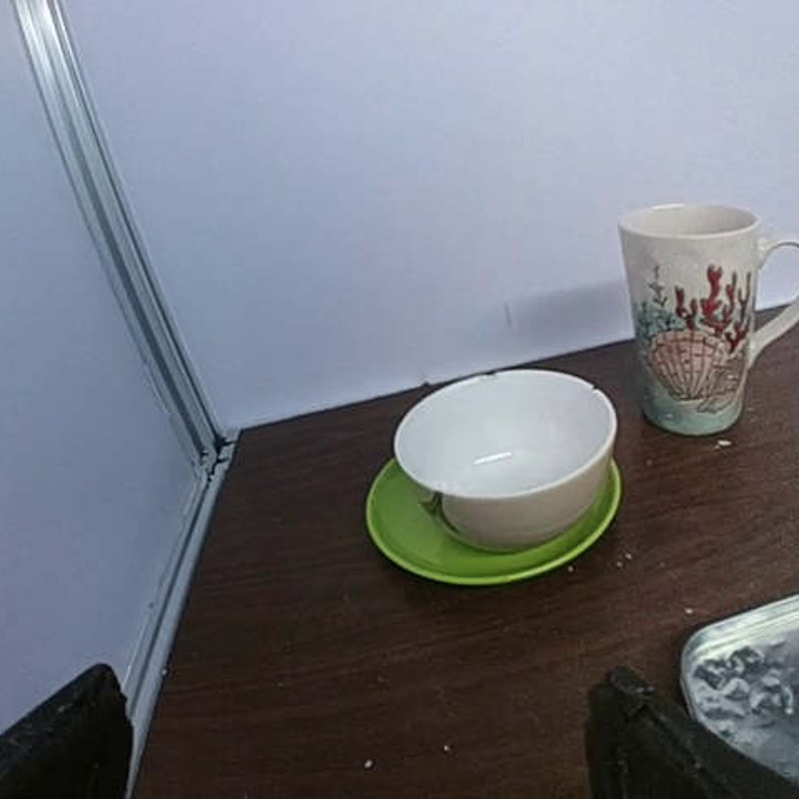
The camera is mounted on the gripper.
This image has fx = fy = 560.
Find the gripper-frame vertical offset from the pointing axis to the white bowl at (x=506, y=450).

The up/down move of the end effector in its own frame that lines it up with the white bowl at (x=506, y=450) is 0.069 metres down.

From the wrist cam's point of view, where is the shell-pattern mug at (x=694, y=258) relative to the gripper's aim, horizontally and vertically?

About 0.188 metres to the right and 0.058 metres up.

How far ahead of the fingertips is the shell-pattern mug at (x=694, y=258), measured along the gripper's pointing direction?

That'd be 0.215 metres.

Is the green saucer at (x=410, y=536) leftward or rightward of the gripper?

Looks like right.

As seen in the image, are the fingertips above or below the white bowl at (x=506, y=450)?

In the image, the fingertips are below the white bowl at (x=506, y=450).

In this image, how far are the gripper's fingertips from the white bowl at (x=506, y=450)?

The gap is 0.257 metres.

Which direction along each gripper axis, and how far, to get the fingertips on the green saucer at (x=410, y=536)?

The hand-frame displacement from the fingertips to the green saucer at (x=410, y=536) is 0.030 metres to the right, 0.104 metres down and 0.192 metres forward.

